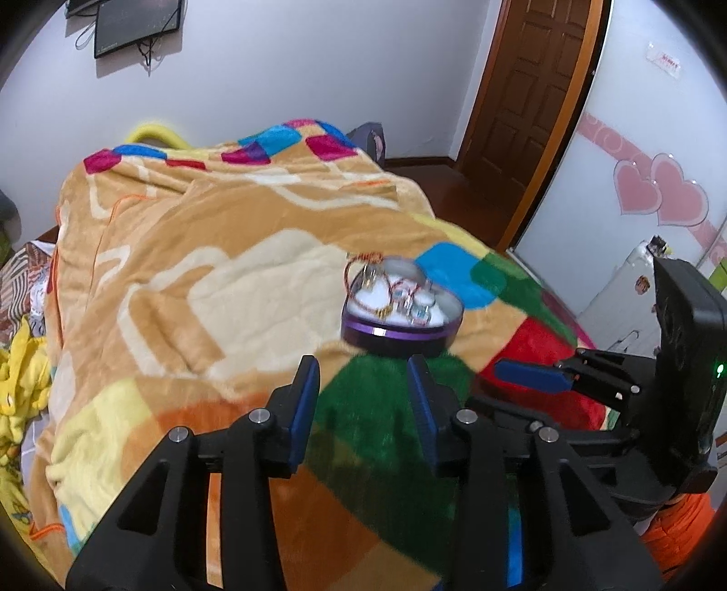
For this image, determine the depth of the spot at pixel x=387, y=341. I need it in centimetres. roughly 20.7 cm
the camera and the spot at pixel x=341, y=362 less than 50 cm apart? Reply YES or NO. YES
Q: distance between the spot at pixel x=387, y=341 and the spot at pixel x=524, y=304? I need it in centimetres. roughly 18.6 cm
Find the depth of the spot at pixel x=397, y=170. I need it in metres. roughly 1.807 m
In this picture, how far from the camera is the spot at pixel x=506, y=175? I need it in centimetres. roughly 163.1 cm
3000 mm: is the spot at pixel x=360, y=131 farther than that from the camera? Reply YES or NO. NO
